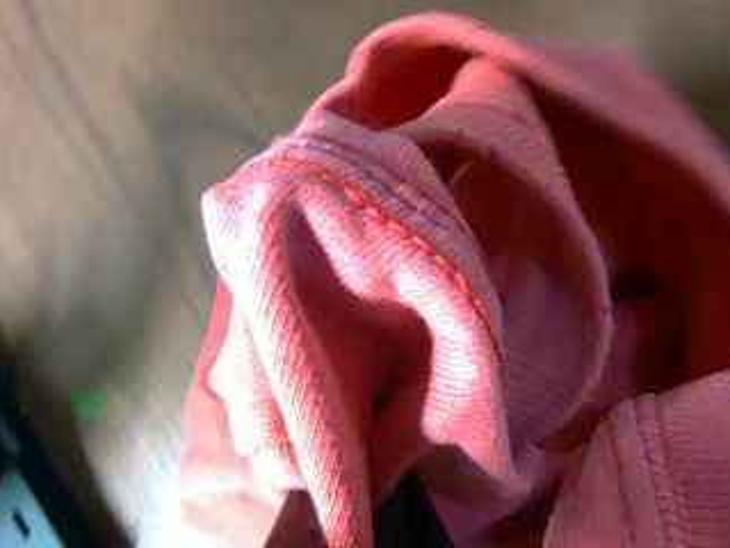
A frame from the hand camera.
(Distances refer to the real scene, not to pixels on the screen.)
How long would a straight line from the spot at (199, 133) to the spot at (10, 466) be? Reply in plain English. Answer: Estimated: 19.2 centimeters.
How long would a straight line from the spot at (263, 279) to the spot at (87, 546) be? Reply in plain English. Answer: Estimated: 34.4 centimeters.
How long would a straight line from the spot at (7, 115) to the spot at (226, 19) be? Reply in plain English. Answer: Estimated: 15.1 centimeters.
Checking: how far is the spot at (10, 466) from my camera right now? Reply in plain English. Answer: It's 37.0 centimeters away.
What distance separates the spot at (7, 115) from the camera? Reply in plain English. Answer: It's 42.0 centimeters away.
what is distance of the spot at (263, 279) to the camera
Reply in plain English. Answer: I'd estimate 8.0 centimeters.
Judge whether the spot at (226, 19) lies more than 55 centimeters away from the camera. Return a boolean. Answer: False
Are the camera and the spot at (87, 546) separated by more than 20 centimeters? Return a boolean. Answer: True
